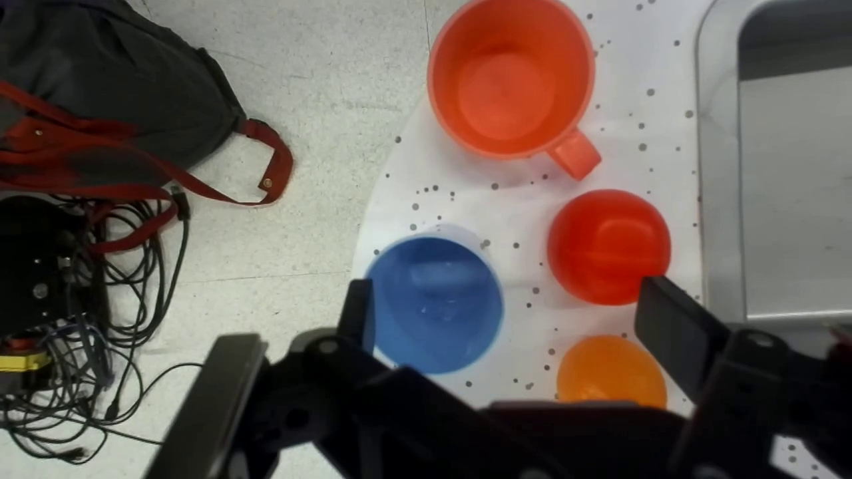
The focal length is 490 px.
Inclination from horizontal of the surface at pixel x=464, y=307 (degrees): 9
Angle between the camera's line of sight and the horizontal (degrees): 78
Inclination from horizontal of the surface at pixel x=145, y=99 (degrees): 85
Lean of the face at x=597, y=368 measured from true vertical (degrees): 44
